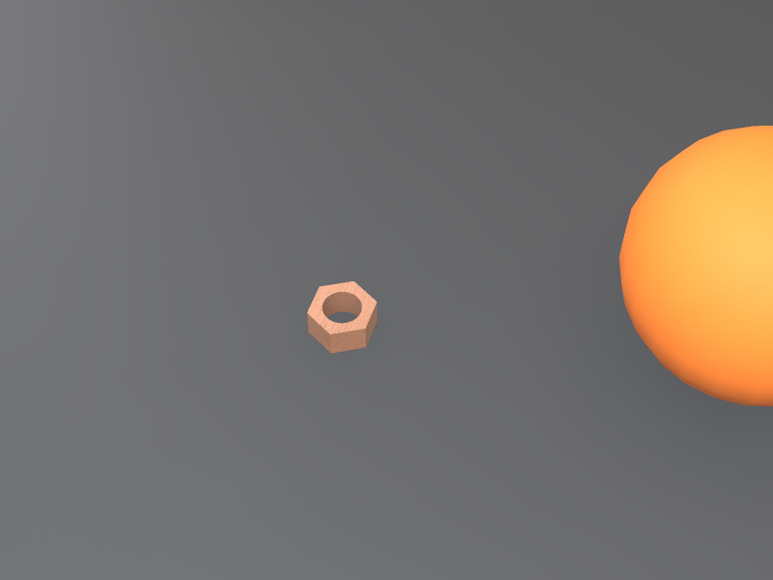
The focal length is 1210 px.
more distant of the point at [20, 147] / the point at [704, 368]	point at [20, 147]
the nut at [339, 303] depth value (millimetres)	385
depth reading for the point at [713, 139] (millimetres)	343
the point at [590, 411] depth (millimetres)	365
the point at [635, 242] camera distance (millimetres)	343
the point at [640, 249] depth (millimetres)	339
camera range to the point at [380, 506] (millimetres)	345
